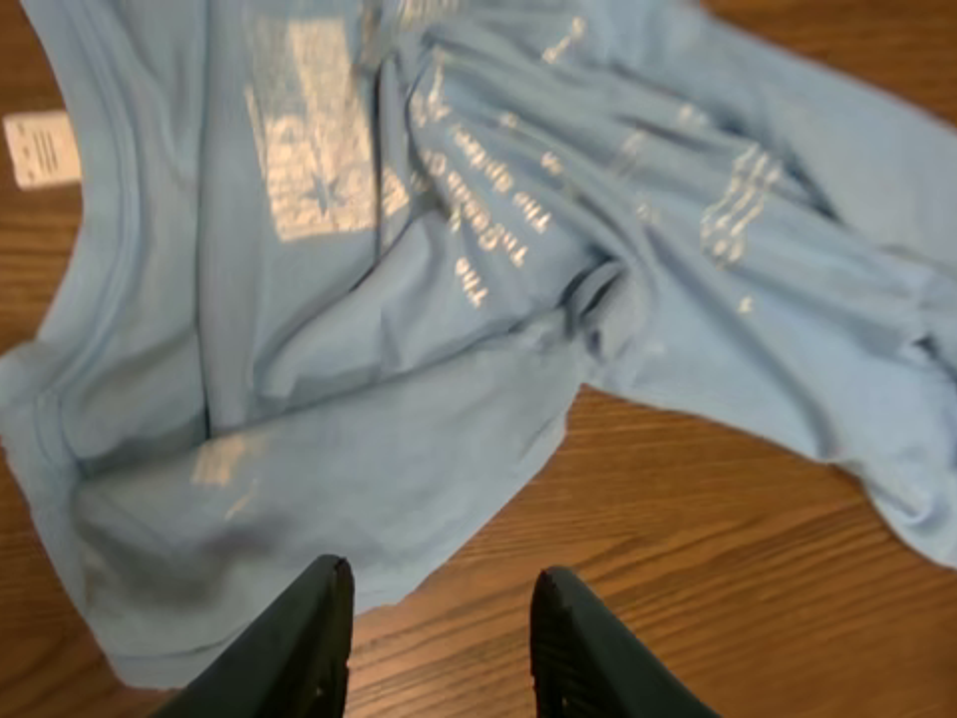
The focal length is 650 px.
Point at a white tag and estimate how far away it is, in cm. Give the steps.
Location: (42, 156)
Edges: (35, 113), (50, 185)
Span in pixels = √((50 − 35)² + (185 − 113)²) = 74 px
Actual span ≈ 2.7 cm
Depth = focal length × actual span / span in pixels = 650 × 2.7 / 74 = 23.7 cm
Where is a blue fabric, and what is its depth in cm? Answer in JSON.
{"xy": [455, 208], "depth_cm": 29.2}
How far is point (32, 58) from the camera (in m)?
0.242
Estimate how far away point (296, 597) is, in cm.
7.8
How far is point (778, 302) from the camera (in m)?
0.344
